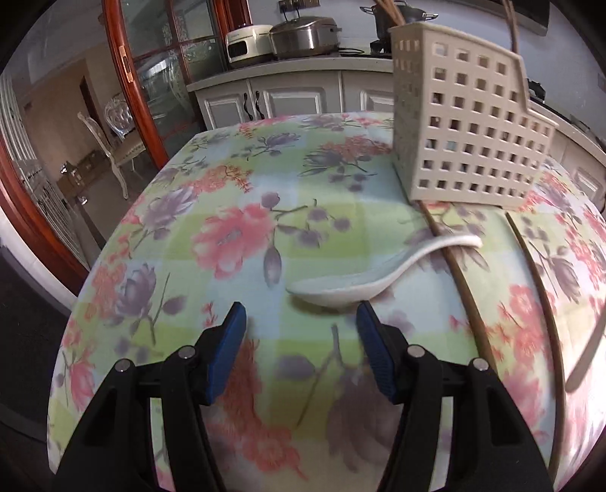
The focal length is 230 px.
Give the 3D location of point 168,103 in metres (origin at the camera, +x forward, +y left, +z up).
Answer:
(0.945, 0.736, 0.802)

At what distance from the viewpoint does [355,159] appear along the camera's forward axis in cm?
24.5

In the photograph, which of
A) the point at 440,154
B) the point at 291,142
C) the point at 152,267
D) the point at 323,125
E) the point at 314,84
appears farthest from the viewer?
the point at 314,84

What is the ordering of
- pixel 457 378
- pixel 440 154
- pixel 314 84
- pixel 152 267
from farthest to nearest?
pixel 314 84 > pixel 152 267 > pixel 440 154 > pixel 457 378

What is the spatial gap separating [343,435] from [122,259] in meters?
0.25

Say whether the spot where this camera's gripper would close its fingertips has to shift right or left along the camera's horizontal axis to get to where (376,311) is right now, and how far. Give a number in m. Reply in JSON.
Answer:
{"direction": "right", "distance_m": 0.044}

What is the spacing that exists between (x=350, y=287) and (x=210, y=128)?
3.987 feet

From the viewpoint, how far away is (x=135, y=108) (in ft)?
2.47

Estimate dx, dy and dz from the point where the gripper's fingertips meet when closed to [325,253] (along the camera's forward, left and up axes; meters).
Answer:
(0.033, -0.016, 0.032)

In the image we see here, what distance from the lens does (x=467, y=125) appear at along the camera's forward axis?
119 millimetres

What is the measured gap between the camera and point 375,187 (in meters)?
0.21

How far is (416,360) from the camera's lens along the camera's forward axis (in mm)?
69

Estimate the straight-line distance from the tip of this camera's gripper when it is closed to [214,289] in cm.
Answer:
6.7

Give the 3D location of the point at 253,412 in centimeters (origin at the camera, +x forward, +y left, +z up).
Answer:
(10.0, 2.6, -8.7)

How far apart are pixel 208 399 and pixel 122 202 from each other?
267.3 cm

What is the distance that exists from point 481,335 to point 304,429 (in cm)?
11.6

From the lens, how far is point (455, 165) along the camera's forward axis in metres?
0.15

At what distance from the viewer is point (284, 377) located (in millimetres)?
112

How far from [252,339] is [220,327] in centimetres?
3.9

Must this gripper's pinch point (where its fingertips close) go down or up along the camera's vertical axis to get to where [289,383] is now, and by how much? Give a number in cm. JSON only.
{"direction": "down", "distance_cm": 3.7}

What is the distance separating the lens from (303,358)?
0.12m

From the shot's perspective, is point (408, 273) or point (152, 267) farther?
point (152, 267)

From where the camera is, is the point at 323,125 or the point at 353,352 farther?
the point at 323,125

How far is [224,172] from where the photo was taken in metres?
0.27

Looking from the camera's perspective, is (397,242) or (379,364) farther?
(397,242)

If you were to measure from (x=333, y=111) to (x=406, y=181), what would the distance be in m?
0.65

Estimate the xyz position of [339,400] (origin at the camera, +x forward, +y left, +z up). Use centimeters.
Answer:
(10.0, -1.9, -7.7)
